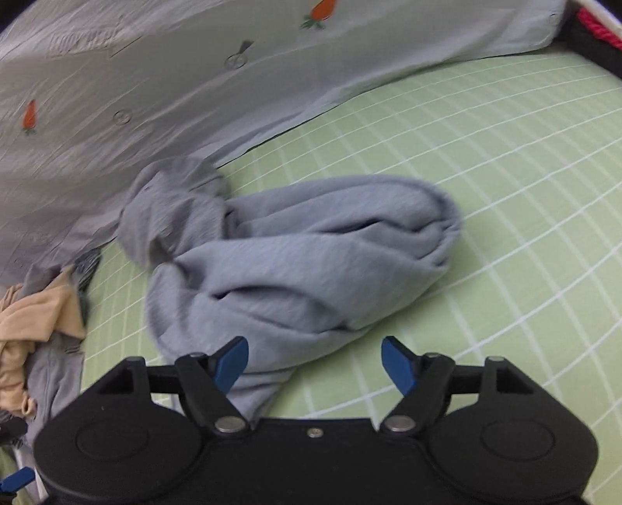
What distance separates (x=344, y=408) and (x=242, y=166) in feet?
1.111

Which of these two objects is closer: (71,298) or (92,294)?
(71,298)

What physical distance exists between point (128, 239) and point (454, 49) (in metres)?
0.553

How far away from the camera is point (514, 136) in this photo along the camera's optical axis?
0.233m

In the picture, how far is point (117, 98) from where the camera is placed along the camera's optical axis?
11.41 inches

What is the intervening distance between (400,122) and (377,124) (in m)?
0.029

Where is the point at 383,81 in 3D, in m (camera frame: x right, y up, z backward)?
(0.102, 0.288, -0.368)

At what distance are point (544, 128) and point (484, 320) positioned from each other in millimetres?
251

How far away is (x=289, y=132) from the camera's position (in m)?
0.382

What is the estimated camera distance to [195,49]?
27.7 cm

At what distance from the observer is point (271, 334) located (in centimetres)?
14.7

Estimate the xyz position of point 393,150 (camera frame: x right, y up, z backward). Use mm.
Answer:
(80, 125, -281)

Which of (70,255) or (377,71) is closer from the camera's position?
(377,71)

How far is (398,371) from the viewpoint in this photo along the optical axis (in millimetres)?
104

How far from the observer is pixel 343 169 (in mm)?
293

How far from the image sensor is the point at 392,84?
36.6cm

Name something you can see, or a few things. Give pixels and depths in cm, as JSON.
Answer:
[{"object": "green grid mat", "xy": [505, 186], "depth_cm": 20.8}, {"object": "crumpled grey garment", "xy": [295, 264], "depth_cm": 15.7}]

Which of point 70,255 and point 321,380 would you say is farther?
point 70,255
